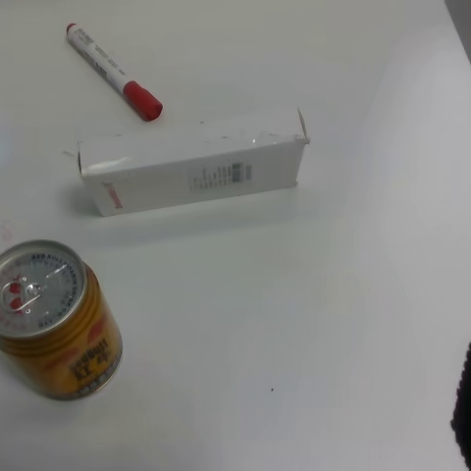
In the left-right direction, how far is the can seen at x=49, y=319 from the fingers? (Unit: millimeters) 77 millimeters left.
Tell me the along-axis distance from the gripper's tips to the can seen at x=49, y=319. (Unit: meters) 0.172 meters.
